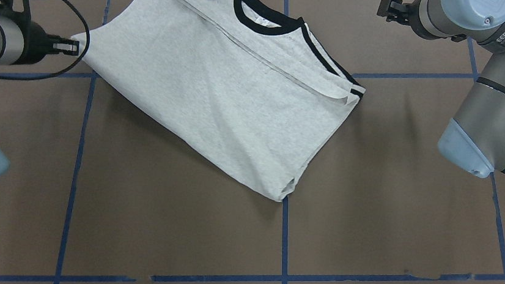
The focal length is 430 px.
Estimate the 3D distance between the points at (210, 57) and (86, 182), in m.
0.342
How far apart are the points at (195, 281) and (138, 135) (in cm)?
30.5
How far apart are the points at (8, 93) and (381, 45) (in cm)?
78.0
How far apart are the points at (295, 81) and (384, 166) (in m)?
0.247
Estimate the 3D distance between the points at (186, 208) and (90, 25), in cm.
46.9
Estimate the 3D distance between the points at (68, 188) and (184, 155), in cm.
22.5
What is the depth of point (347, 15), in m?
0.951
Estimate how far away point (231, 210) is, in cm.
79.8
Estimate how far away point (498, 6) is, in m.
0.473
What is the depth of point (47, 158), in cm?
82.7
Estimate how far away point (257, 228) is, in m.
0.787
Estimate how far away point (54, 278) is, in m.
0.752
